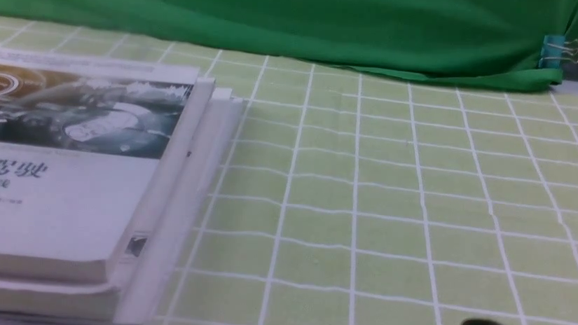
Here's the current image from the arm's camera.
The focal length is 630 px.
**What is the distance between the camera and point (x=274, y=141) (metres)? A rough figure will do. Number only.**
0.49

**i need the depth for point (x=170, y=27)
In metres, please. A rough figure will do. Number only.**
0.66

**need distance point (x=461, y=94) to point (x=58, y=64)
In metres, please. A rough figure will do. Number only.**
0.35

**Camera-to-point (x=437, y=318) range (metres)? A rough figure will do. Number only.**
0.33

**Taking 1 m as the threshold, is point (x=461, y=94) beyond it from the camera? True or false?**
false

